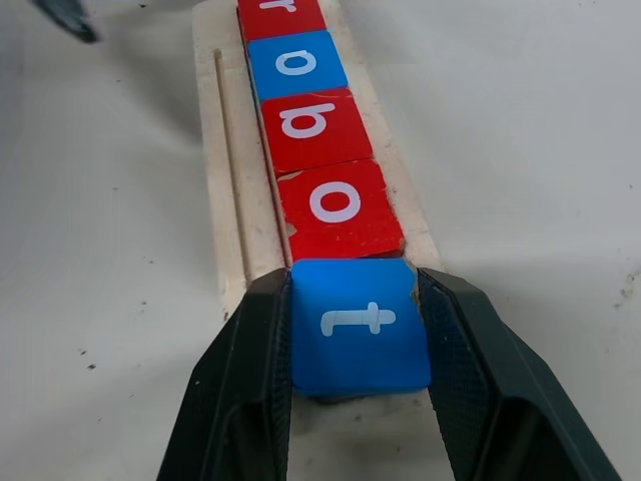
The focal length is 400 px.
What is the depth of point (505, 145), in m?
0.130
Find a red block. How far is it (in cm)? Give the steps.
Location: (314, 129)
Endpoints: (268, 139), (360, 121)
Size in the image = √((360 - 268)² + (139 - 121)²) = 94 px
Physical size ≈ 2.8 cm
Depth = focal length · physical size / size in the image = 400 · 2.8 / 94 = 11.9 cm
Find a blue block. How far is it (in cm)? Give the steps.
Location: (359, 338)
Endpoints: (358, 259), (361, 394)
Size in the image = √((361 - 358)² + (394 - 259)²) = 135 px
Physical size ≈ 3.0 cm
Depth = focal length · physical size / size in the image = 400 · 3.0 / 135 = 8.9 cm
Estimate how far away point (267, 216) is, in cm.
10.9
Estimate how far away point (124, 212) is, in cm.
11.9
